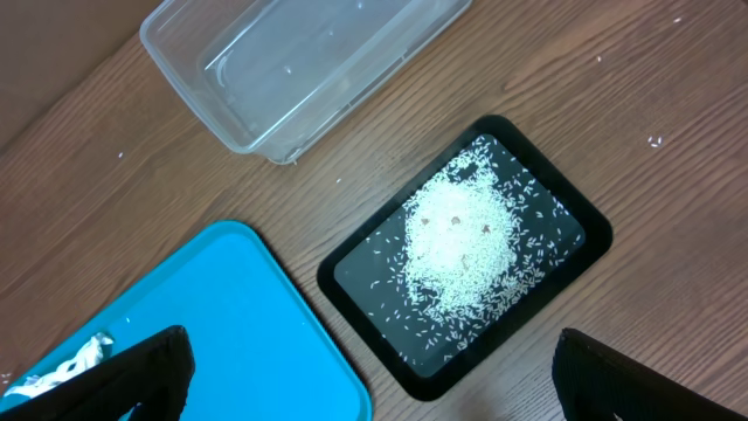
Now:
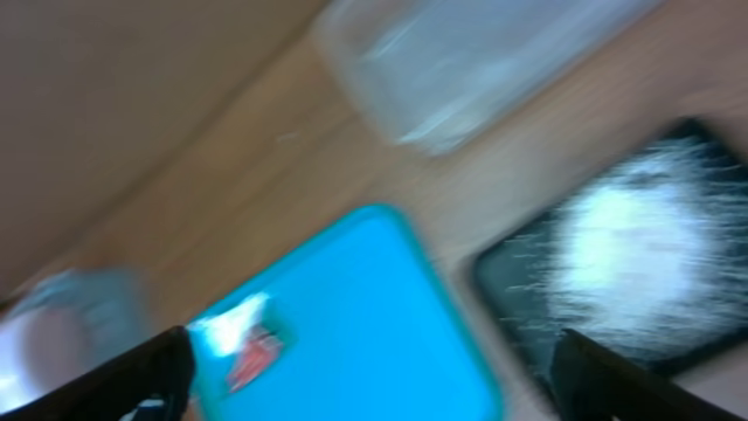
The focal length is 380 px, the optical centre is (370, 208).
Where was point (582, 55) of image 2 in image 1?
[407, 62]
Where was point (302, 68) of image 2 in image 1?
[128, 76]
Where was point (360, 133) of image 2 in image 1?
[202, 145]
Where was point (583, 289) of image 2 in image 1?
[433, 274]
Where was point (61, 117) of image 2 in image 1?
out of view
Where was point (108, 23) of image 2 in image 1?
out of view
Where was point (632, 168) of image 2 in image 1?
[457, 161]
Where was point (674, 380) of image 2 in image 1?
[508, 341]
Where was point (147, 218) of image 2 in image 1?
out of view
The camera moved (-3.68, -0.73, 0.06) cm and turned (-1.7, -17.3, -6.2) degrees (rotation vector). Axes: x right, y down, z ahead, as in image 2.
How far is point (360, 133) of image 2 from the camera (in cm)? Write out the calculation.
In image 1: (202, 145)
Lens distortion: small
Corrected for the turn = (202, 145) rotated by (1.7, 17.3, 6.2) degrees = (333, 128)
Parallax in x = 333 - 360 = -27 px
Pixels from centre = 333 - 370 = -37 px
Depth = (focal length × move right - pixels from centre × move ahead) / parallax = (380 × (-3.68) - (-37) × 0.06) / (-27) = (-1398.4 - (-2.22)) / (-27) = -1396.18 / (-27) = 51.7 cm
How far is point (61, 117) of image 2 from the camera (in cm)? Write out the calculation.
In image 1: out of view, so can't triangulate
Depth ≈ 48.6 cm
